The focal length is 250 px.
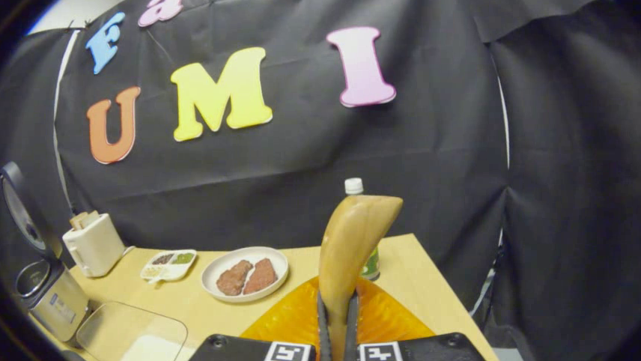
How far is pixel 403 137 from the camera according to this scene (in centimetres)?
66.4

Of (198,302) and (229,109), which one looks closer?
(198,302)

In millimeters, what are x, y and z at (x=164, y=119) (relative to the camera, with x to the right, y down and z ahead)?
(-534, -236, 665)

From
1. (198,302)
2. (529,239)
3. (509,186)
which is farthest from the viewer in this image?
(509,186)

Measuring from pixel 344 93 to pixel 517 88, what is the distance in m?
0.55

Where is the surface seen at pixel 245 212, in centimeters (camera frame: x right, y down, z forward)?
(-23.3, 11.2, 71.5)

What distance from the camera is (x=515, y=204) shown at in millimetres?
597

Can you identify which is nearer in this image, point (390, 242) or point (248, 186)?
point (390, 242)

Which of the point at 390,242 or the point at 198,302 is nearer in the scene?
the point at 198,302

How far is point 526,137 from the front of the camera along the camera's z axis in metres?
0.51

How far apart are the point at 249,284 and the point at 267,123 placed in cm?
50.2

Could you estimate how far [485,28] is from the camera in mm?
496

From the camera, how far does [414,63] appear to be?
619mm

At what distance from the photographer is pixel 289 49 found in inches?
25.57

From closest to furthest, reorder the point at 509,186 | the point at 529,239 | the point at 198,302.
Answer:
the point at 198,302
the point at 529,239
the point at 509,186

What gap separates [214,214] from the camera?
708 mm

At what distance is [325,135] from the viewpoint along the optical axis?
67.1cm

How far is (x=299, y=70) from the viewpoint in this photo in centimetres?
65.7

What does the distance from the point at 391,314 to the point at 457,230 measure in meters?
0.74

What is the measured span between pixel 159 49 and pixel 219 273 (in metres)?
0.90

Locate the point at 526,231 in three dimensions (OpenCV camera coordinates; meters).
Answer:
(0.663, 0.184, 0.545)

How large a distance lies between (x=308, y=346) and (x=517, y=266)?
35.57 inches

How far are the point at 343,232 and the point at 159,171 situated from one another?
80.2 cm
